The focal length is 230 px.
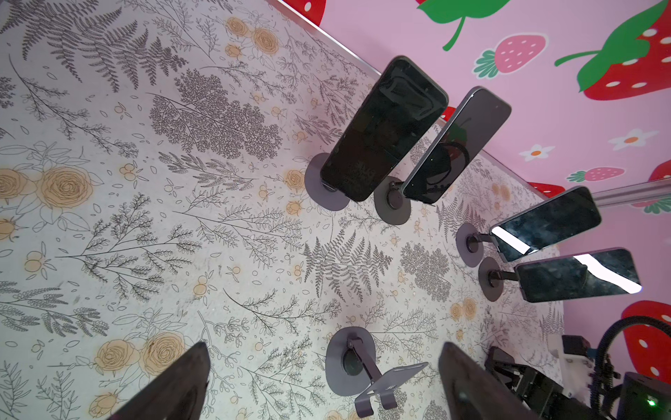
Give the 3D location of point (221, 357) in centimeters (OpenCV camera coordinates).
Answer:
(-11.8, 14.4, 26.7)

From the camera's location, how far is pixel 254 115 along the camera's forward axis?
0.330 m

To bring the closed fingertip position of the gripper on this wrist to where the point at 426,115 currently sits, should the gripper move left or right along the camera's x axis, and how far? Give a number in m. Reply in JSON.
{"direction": "right", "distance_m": 0.104}

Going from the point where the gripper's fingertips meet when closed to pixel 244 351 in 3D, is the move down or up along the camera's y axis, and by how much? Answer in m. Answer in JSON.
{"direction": "down", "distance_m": 0.093}

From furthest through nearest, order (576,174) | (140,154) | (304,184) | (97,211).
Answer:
1. (576,174)
2. (304,184)
3. (140,154)
4. (97,211)

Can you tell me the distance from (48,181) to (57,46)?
13.7 centimetres

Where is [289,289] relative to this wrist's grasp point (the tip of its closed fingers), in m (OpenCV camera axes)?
(-0.048, 0.035, 0.218)

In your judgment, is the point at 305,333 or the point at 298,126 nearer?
the point at 305,333

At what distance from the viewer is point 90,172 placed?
0.243 metres

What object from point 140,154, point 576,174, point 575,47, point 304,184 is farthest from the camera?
point 576,174

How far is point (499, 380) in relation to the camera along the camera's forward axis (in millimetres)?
429

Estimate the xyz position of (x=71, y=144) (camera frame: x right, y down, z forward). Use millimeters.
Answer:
(-260, -74, 240)

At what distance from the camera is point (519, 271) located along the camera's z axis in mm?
439

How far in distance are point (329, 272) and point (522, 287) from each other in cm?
38.0

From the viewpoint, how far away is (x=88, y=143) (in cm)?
24.6

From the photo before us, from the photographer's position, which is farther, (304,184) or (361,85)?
(361,85)

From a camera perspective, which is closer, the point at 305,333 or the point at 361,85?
the point at 305,333

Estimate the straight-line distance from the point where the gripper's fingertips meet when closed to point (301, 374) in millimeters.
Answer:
248

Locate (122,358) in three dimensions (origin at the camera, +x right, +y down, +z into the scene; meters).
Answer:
(-0.200, 0.127, 0.231)

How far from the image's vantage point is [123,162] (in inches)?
10.10

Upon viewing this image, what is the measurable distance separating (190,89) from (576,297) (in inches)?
26.58

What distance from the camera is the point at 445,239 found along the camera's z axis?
0.460m

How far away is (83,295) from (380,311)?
354mm

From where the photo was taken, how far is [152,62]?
285mm

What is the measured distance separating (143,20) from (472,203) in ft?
2.041

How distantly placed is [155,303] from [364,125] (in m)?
0.284

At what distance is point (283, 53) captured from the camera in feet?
1.203
